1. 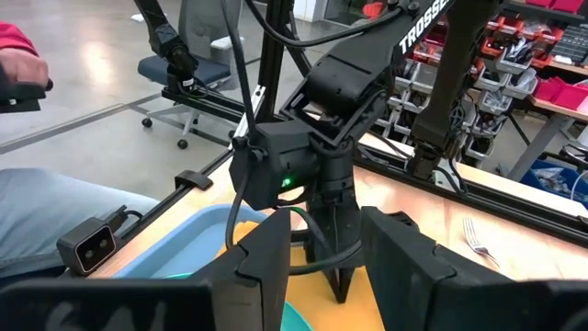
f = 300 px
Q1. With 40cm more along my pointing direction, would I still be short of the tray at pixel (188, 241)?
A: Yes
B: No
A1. B

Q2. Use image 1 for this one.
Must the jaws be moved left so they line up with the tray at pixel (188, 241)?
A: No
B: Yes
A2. B

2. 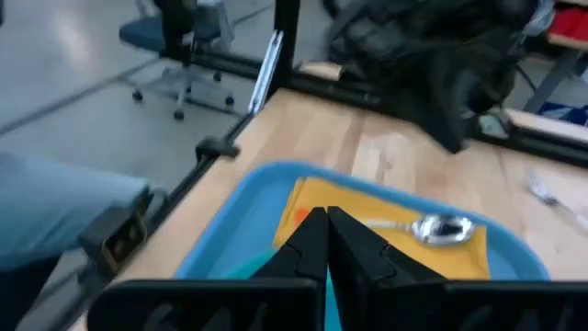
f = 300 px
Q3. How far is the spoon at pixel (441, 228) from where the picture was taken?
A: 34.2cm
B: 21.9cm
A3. A

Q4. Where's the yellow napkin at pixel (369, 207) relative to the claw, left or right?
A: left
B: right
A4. B

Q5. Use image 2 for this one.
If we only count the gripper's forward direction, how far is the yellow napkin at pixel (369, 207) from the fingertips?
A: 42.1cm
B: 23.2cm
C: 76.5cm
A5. B

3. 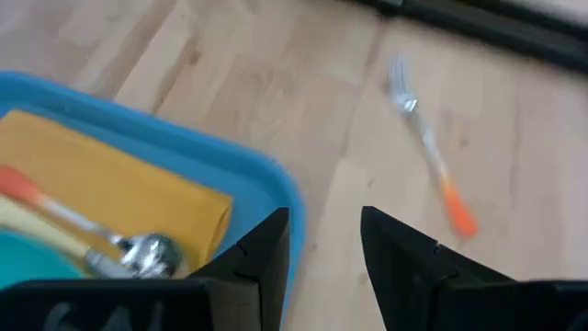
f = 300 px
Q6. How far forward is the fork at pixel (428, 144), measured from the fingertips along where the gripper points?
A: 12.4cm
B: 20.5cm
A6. B

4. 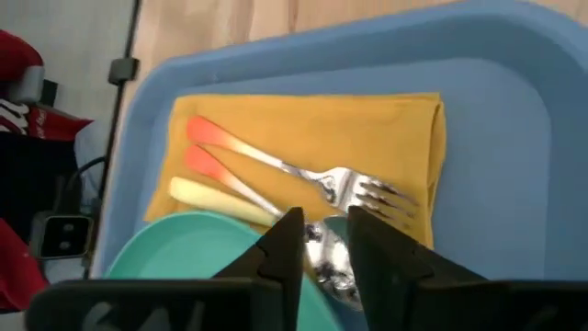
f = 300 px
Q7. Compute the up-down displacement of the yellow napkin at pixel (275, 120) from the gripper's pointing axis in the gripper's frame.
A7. 1.3cm up.

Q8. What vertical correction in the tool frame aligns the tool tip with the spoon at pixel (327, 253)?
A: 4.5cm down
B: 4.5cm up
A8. A

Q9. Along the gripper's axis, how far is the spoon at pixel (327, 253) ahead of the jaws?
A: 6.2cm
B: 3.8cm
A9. B

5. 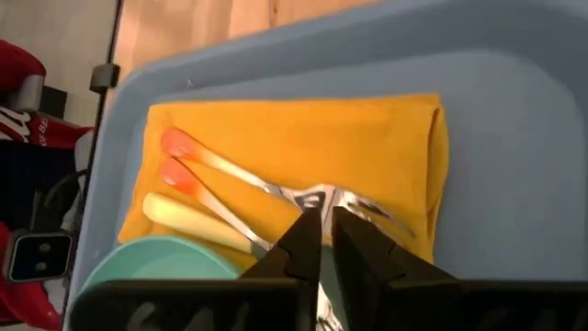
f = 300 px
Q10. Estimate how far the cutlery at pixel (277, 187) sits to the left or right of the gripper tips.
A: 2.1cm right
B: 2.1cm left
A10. B

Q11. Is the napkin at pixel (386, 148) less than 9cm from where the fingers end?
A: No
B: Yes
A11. B

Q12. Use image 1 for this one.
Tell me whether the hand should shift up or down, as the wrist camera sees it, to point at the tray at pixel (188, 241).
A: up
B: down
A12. B

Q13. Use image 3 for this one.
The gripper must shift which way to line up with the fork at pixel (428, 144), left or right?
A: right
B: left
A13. A

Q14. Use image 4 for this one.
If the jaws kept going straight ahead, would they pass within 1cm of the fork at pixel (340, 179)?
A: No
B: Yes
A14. A

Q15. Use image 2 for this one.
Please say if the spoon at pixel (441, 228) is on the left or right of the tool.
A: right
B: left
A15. A

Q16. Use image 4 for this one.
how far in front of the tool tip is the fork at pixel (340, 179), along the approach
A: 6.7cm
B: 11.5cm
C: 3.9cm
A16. A

